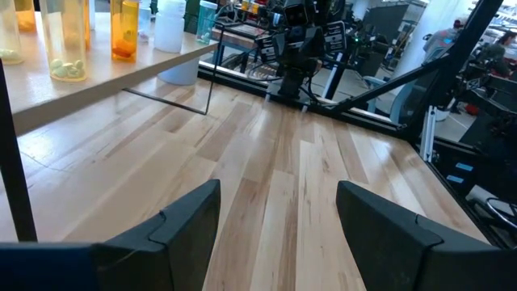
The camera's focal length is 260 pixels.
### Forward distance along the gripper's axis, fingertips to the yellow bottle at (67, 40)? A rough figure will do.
0.09 metres

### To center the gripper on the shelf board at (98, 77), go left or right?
left

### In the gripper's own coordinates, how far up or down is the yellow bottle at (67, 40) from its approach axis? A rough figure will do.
0.06 metres up

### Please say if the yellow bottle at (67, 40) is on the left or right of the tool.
left

